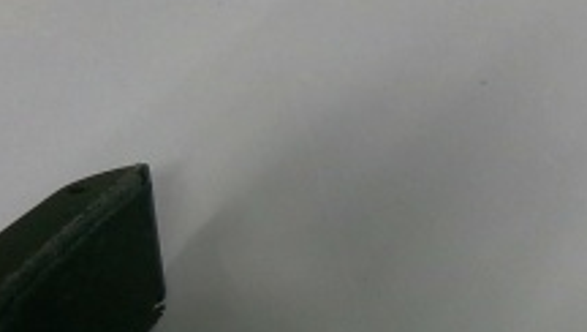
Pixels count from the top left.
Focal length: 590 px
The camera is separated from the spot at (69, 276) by seven centimetres.
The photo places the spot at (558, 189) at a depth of ten centimetres.
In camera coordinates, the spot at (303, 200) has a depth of eleven centimetres.
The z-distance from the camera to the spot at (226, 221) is eleven centimetres.
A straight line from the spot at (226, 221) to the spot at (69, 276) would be four centimetres long.
